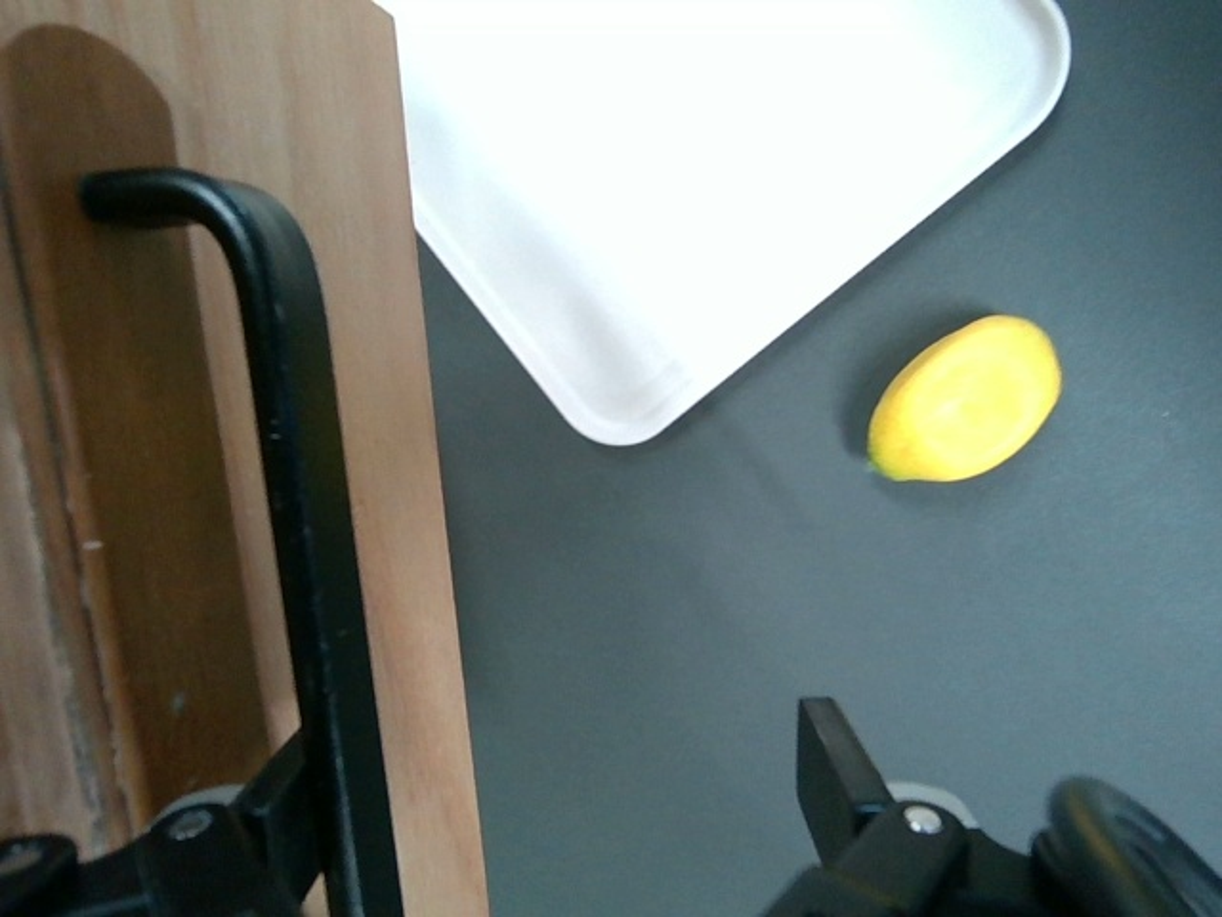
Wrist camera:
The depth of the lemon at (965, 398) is 30.1 cm.
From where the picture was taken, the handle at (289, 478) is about 10.7 cm away.
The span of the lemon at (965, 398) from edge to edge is 5.6 cm.
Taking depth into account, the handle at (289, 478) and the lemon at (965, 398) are 27.4 cm apart.
